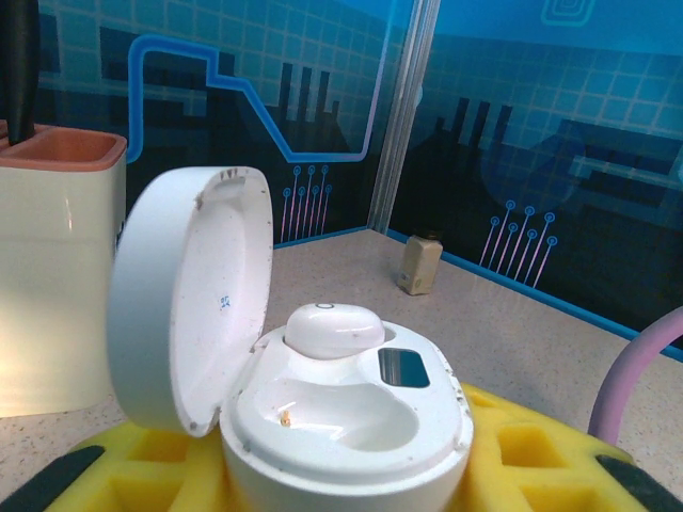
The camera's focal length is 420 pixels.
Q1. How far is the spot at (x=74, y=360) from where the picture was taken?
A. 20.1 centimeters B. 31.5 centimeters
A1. B

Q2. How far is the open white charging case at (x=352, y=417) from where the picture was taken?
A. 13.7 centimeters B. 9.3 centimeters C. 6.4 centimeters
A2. C

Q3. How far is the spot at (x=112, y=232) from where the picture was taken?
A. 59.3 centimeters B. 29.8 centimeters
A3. B

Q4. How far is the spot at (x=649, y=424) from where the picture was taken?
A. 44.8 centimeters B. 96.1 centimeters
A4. A

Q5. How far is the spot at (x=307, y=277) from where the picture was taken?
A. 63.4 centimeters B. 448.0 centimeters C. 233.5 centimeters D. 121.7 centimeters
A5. A

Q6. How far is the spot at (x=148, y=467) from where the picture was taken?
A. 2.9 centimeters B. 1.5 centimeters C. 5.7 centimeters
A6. C

